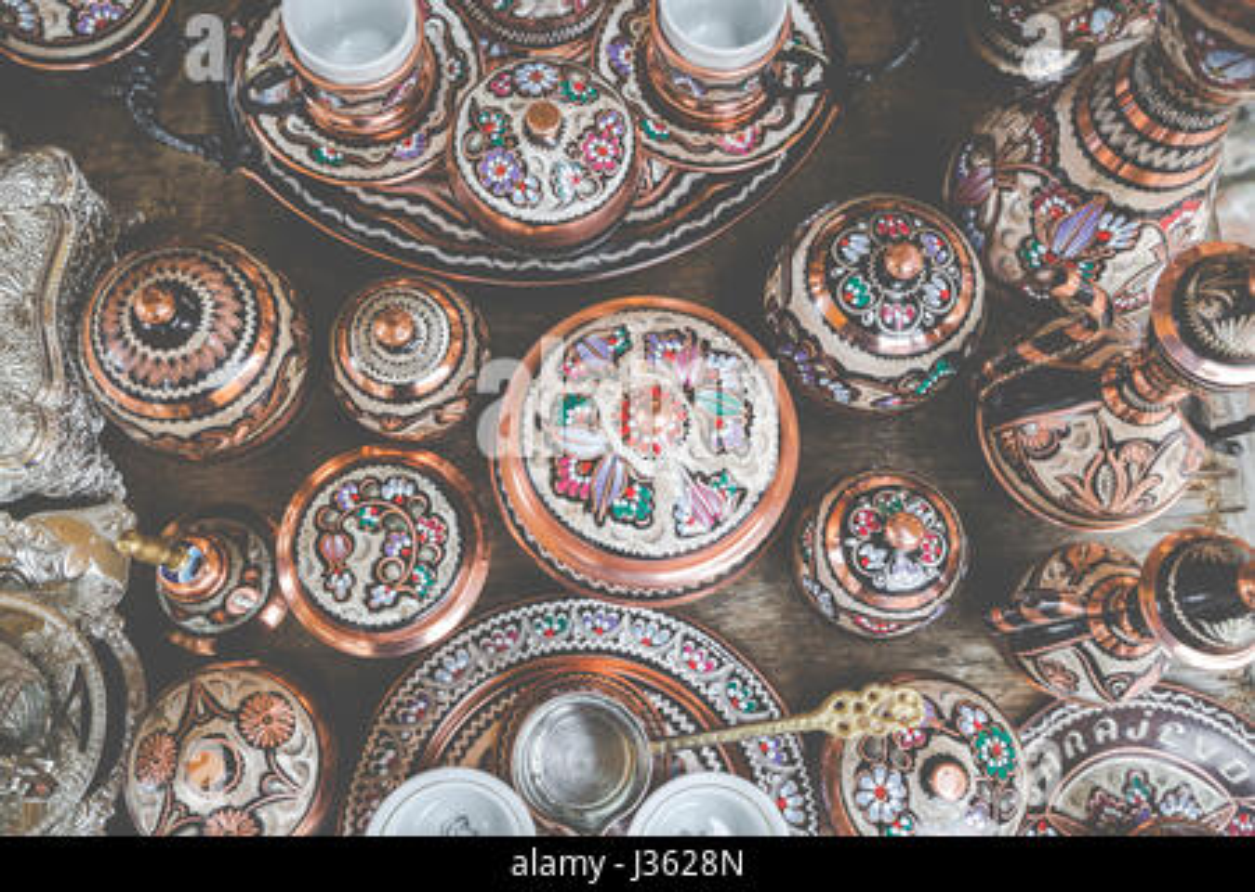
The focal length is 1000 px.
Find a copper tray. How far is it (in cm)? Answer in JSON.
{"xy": [564, 645], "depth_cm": 45.3}
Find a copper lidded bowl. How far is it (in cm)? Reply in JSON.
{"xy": [645, 450], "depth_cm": 41.4}
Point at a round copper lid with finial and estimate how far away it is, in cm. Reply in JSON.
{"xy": [196, 349], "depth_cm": 40.8}
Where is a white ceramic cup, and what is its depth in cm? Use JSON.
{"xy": [453, 806], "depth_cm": 39.2}
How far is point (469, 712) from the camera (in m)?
0.444
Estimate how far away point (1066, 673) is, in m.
0.429
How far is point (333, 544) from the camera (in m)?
0.424
